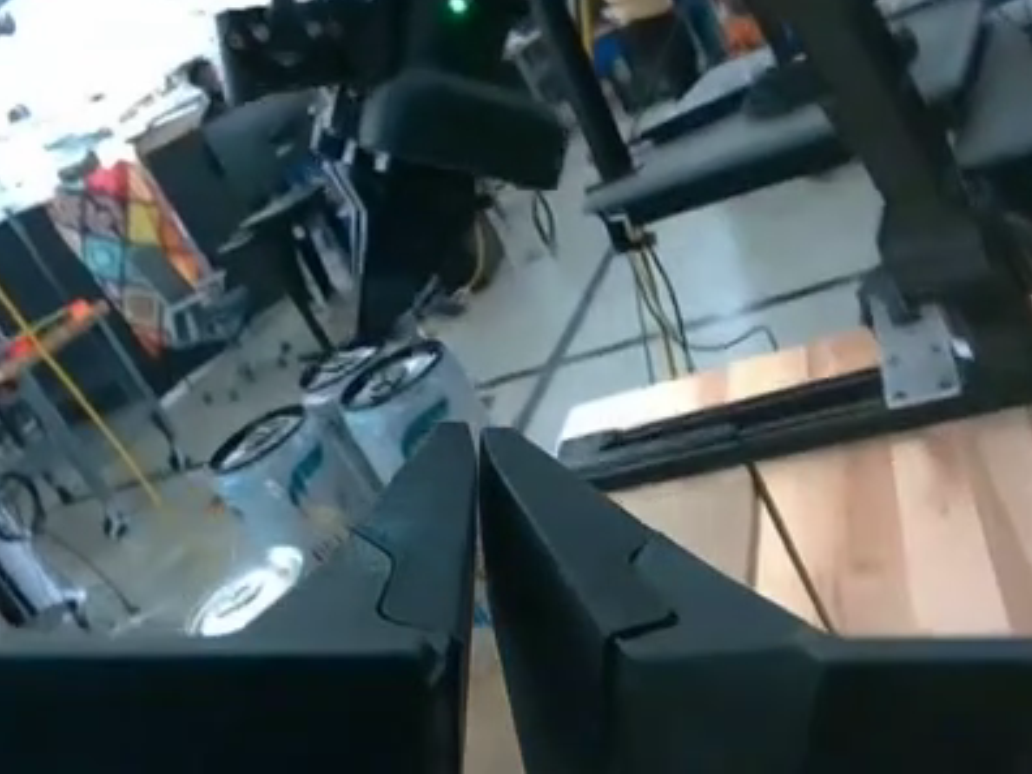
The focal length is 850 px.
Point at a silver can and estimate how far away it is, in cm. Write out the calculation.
Position in the image: (410, 394)
Opposite edges: (352, 438), (465, 373)
Size in the image = sqrt((465 - 352)^2 + (438 - 373)^2) = 130 px
Physical size: about 5.3 cm
Depth = focal length * physical size / size in the image = 850 * 5.3 / 130 = 34.7 cm
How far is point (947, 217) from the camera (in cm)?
54.8
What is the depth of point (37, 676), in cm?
3.4
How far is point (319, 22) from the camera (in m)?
0.302
